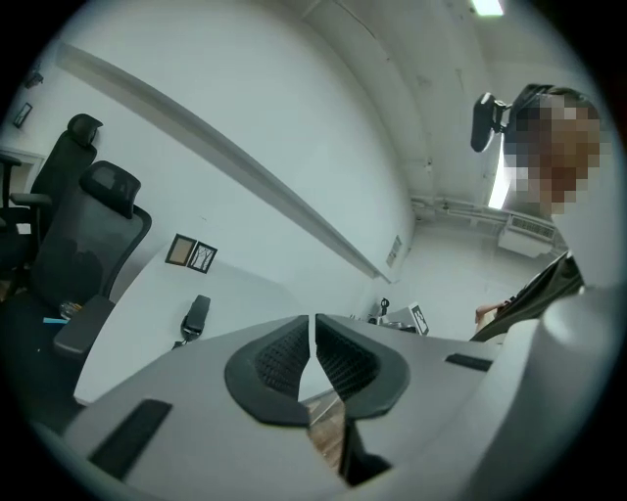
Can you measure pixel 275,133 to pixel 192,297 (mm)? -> ~1016 mm
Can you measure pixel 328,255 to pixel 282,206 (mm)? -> ~745 mm
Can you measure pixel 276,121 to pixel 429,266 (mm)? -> ~3213 mm
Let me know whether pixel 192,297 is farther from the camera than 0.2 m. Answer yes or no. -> Yes
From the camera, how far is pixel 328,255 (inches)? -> ~62.7 in
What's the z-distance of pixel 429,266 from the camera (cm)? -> ~240.5 cm
